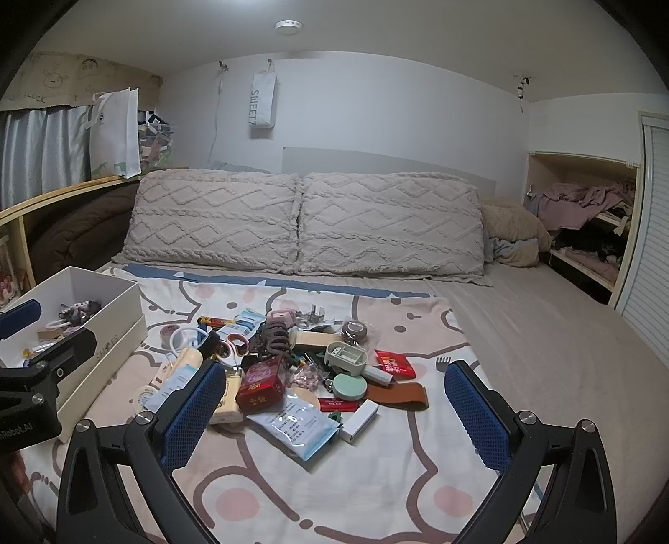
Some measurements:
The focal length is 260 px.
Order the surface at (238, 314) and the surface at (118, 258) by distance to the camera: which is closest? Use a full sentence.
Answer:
Between the surface at (118, 258) and the surface at (238, 314), the nearer to the camera turns out to be the surface at (238, 314).
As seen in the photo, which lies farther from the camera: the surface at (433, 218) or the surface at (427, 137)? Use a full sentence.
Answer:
Of the surface at (433, 218) and the surface at (427, 137), the camera is farther from the surface at (427, 137).
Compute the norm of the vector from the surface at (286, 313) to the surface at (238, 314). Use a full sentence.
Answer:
Taking depth into account, the surface at (286, 313) and the surface at (238, 314) are 11.9cm apart.
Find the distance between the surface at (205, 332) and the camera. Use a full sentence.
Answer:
The estimated depth of the surface at (205, 332) from the camera is 44.1cm.
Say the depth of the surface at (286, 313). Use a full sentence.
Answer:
From where the picture was taken, the surface at (286, 313) is about 47.1cm away.
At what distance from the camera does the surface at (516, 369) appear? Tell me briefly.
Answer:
The camera is separated from the surface at (516, 369) by 41.1cm.
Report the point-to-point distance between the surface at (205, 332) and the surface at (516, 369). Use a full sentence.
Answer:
Measured point to point, the surface at (205, 332) and the surface at (516, 369) are 61.6cm apart.
